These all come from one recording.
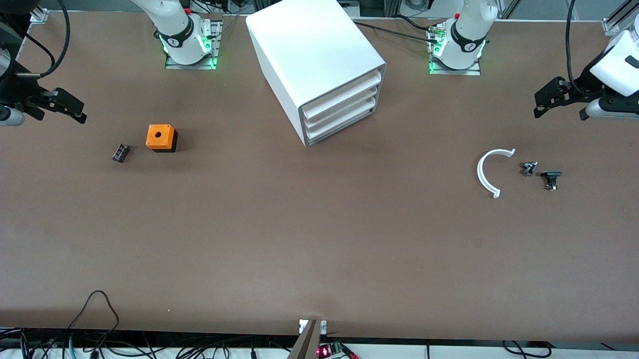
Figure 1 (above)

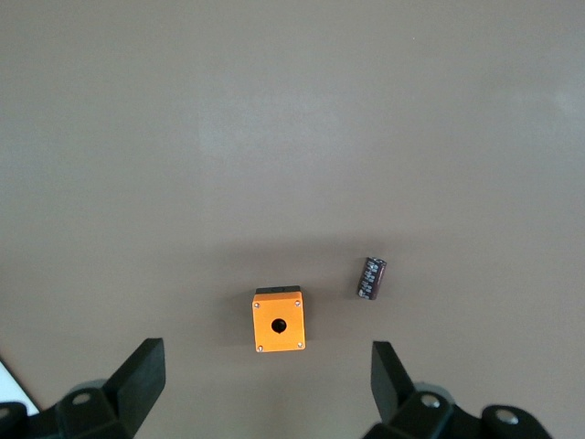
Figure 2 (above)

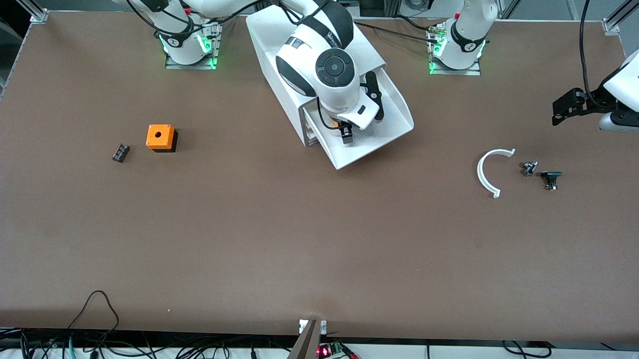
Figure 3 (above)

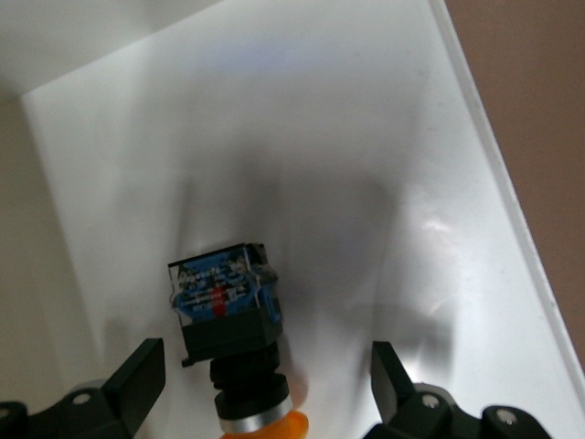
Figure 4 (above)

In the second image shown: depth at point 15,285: 0.56 metres
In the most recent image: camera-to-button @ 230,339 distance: 0.13 metres
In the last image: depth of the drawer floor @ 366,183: 0.15 metres
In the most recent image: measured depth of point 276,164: 0.16 metres
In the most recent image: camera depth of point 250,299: 0.13 metres
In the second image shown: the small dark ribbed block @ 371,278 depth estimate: 0.54 metres
